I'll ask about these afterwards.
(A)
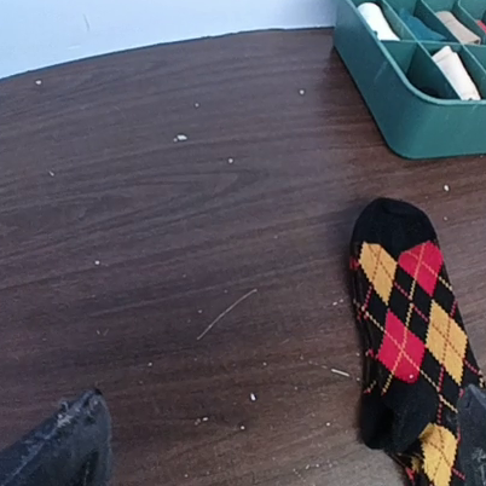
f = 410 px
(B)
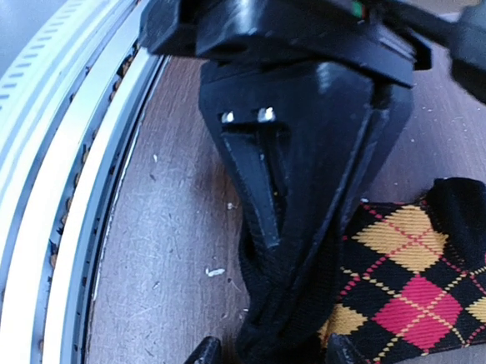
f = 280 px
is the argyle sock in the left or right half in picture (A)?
right
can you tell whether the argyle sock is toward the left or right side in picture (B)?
right
